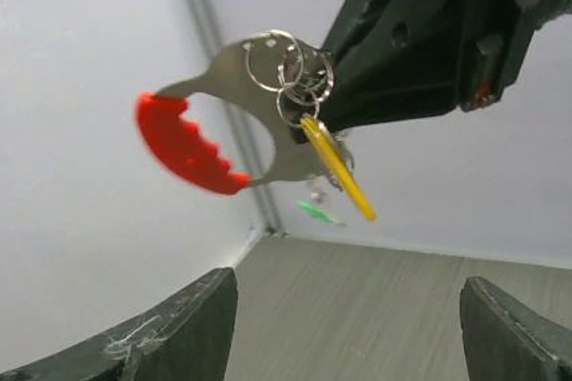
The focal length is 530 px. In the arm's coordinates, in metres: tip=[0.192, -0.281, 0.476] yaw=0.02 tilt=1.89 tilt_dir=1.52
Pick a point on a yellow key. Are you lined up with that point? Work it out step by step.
Yellow key: pixel (317, 134)
Where the gripper would land, going straight down: below the image
Offset right in the image ≈ -0.012 m
Offset up in the image ≈ 0.093 m
Image right, in the arm's axes = (cos(yaw), sin(yaw)) = (cos(0.02), sin(0.02)) = (1.000, 0.020)
Image up, in the arm's axes = (-sin(yaw), cos(yaw)) = (-0.020, 1.000)
Move = offset right × image right + offset up × image up = -0.012 × (1.000, 0.020) + 0.093 × (-0.020, 1.000) = (-0.014, 0.093) m
Goal = tip + move = (0.192, -0.281) + (-0.014, 0.093) = (0.178, -0.188) m
Distance to move = √((-0.014)² + 0.093²) = 0.094 m
Lined up (within 0.02 m)? 0.094 ≥ 0.02, so no
